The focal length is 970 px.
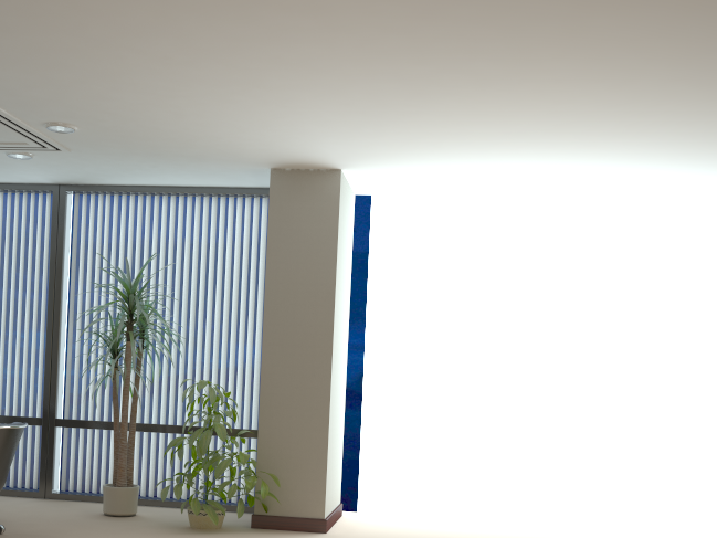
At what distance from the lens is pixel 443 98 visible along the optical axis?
6.17 m

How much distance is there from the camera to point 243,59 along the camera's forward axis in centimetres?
554

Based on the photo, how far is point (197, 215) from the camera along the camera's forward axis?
9.35 metres

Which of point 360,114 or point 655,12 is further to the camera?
point 360,114

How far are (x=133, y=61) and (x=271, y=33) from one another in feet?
3.22

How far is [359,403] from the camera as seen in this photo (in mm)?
34943

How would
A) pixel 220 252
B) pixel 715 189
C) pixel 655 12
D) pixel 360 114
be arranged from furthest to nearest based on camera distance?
pixel 220 252
pixel 715 189
pixel 360 114
pixel 655 12

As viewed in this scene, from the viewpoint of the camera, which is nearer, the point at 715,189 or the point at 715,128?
the point at 715,128

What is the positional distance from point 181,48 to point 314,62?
731mm

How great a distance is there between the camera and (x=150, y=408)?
923 centimetres

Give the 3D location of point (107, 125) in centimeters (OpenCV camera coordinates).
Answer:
(-181, -103, 711)

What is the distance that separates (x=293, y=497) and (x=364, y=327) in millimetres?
27291

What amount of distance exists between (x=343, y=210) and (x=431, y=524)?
9.72 feet

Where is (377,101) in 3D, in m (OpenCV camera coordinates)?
(0.11, -1.04, 6.27)

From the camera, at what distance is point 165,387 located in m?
9.19

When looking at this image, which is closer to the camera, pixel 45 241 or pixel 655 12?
pixel 655 12

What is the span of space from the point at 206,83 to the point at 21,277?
14.3ft

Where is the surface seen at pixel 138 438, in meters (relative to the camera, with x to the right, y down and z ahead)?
(-2.11, 1.61, 9.14)

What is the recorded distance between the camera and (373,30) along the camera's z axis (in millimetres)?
5039

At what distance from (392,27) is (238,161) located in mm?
3375

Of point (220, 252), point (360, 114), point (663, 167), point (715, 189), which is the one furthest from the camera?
point (220, 252)

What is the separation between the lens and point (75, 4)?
190 inches

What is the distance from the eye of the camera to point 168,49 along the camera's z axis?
542 cm
